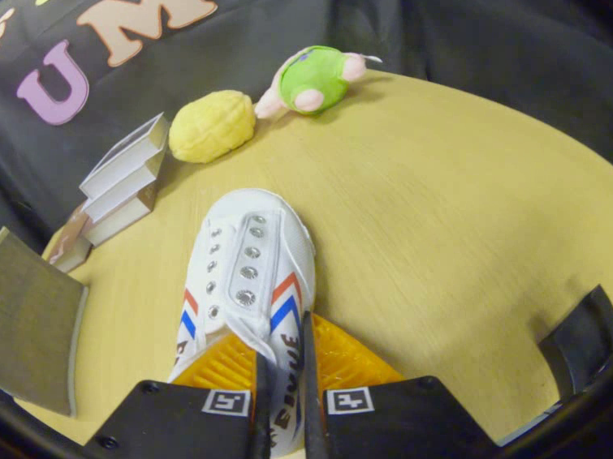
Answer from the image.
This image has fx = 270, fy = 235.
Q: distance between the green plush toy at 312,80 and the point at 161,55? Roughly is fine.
25 inches.
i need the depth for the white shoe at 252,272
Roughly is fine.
6 inches.
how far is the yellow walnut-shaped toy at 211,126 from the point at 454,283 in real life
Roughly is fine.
17 inches.
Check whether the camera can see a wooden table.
Yes.
